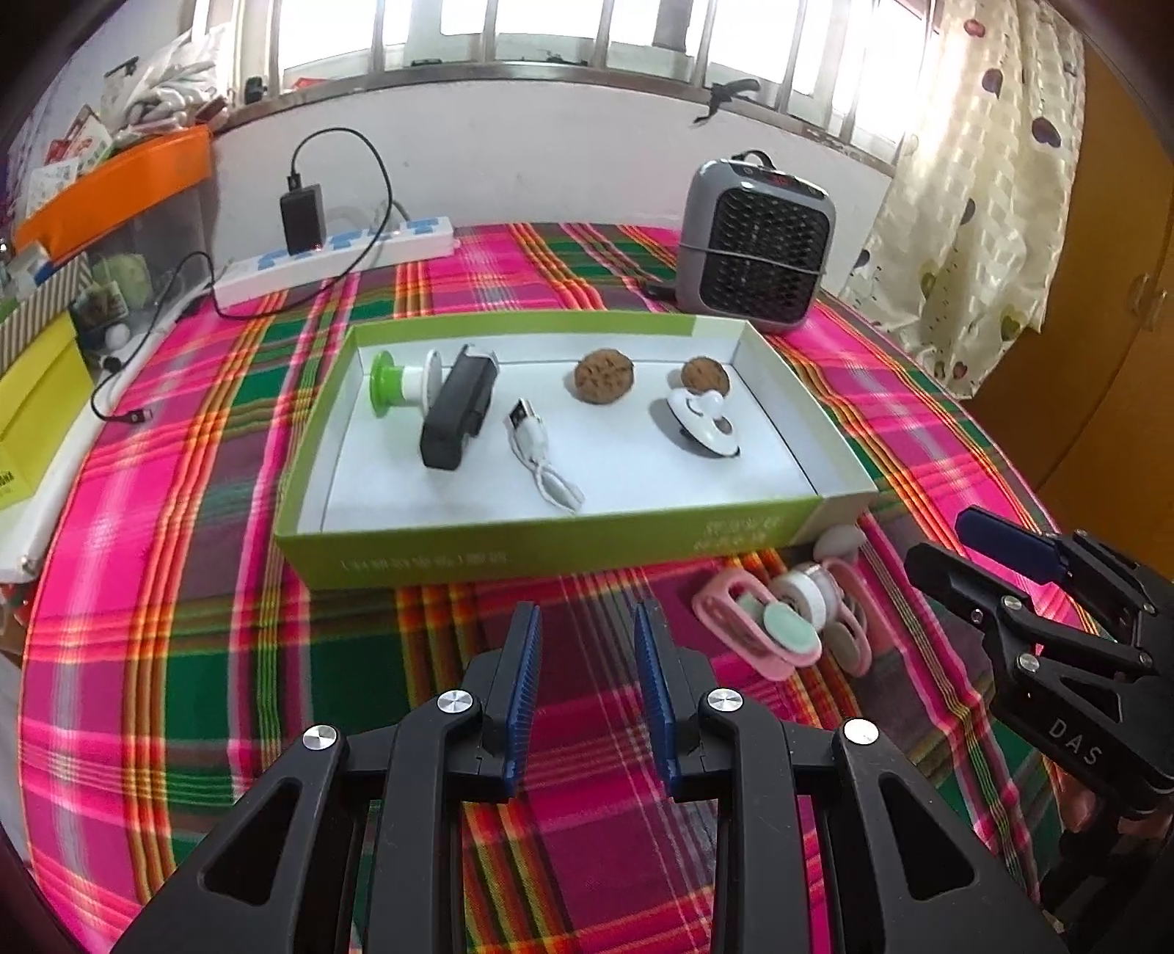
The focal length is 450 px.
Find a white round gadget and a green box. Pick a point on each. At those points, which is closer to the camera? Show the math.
White round gadget: at (698, 412), depth ≈ 20.9 cm
Green box: at (365, 514), depth ≈ 17.5 cm
Compare the depths: 17.5 < 20.9
Closer: green box
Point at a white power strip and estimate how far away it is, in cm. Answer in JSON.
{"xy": [422, 240], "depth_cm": 35.6}
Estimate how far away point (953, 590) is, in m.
0.111
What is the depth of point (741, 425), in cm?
24.1
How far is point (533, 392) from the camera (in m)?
0.238
